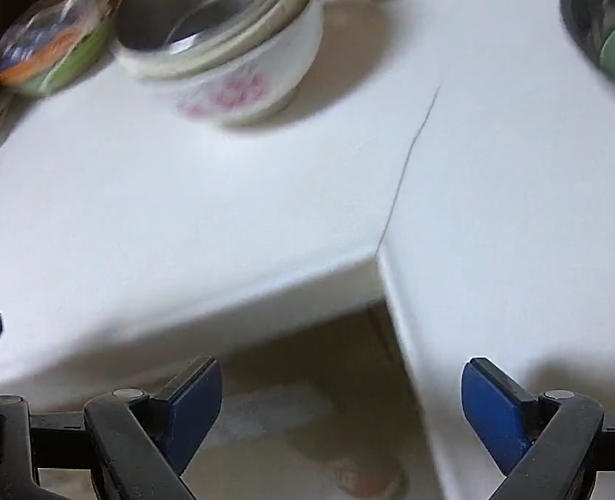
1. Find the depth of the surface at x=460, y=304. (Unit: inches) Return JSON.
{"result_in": 8.7}
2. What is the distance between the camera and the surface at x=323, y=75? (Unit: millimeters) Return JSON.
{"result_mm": 345}
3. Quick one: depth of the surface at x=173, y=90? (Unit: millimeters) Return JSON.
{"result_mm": 286}
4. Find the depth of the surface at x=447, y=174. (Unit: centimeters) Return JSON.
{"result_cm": 26.3}
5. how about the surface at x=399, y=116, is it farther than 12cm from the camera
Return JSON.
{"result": true}
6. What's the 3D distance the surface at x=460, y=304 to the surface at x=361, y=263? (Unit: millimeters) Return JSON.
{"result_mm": 53}
